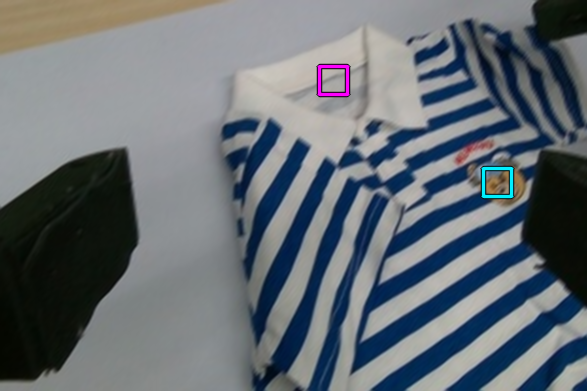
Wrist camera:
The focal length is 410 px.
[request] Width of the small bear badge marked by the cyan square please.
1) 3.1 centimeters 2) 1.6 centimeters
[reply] 1)
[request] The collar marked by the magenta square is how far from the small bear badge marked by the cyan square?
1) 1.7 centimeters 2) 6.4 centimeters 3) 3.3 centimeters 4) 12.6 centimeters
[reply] 4)
